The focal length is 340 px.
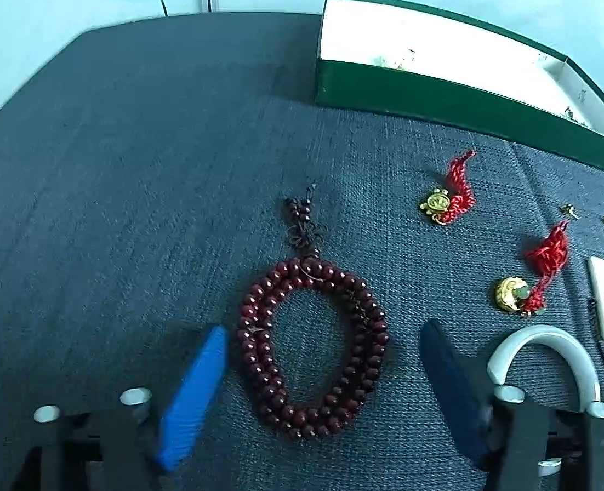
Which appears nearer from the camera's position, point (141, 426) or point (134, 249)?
point (141, 426)

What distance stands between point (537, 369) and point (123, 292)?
7.34 inches

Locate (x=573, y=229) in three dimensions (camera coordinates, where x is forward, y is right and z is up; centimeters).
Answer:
(16.1, 17.1, 1.0)

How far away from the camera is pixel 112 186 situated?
16.5 centimetres

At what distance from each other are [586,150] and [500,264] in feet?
0.541

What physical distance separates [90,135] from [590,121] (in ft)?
1.560

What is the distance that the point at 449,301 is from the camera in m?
0.134

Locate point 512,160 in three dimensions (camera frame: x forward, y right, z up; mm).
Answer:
(190, 142, 58)

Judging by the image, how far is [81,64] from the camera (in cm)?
26.2

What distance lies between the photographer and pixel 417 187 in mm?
170

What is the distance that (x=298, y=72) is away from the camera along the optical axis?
0.234 meters

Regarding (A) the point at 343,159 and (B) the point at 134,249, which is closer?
(B) the point at 134,249

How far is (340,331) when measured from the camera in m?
0.126

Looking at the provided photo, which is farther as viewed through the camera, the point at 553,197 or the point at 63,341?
the point at 553,197

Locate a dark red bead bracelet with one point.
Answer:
[314,347]

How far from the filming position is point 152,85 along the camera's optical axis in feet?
0.736

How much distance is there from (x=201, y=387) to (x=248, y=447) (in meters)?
0.033

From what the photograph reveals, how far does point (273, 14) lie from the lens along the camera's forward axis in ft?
1.061
